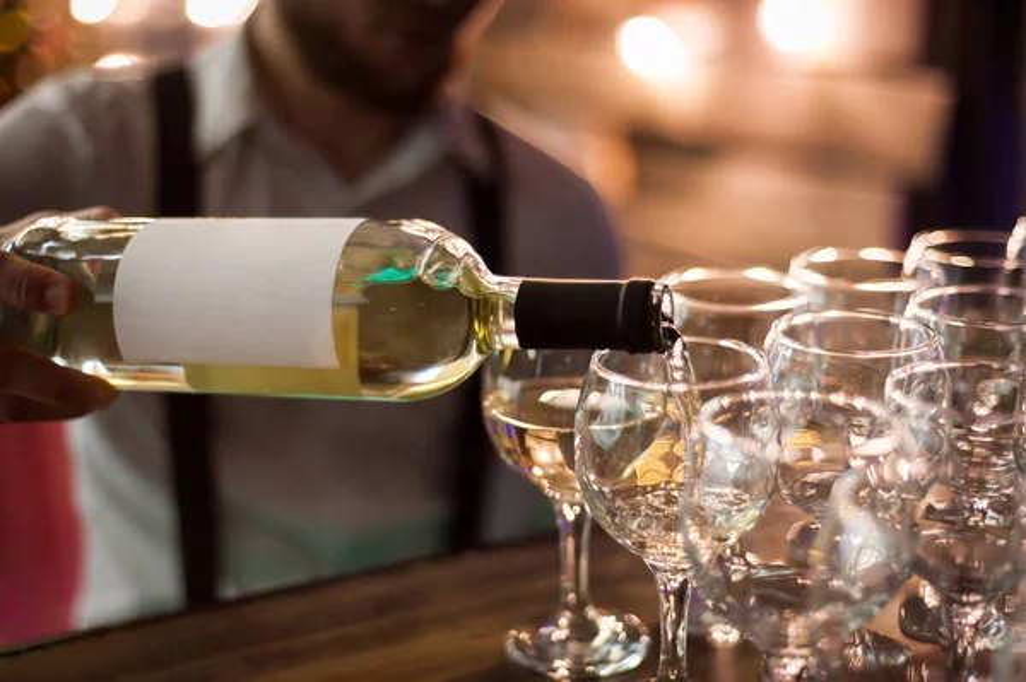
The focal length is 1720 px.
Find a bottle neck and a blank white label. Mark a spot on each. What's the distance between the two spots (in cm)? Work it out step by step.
Bottle neck: pixel (578, 315), depth ≈ 65.8 cm
Blank white label: pixel (231, 293), depth ≈ 70.2 cm
Offset across the image ≈ 14.0 cm
Depth offset = 70.2 − 65.8 = 4.4 cm
Distance = √(offset across the image² + depth offset²) = √(14.0² + 4.4²) = 14.7 cm
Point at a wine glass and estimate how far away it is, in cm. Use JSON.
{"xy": [739, 322], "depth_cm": 82.3}
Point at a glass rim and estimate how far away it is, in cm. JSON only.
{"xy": [775, 400], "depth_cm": 67.5}
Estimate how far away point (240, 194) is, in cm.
121.2
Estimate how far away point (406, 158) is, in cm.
123.8
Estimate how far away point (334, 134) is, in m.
1.245
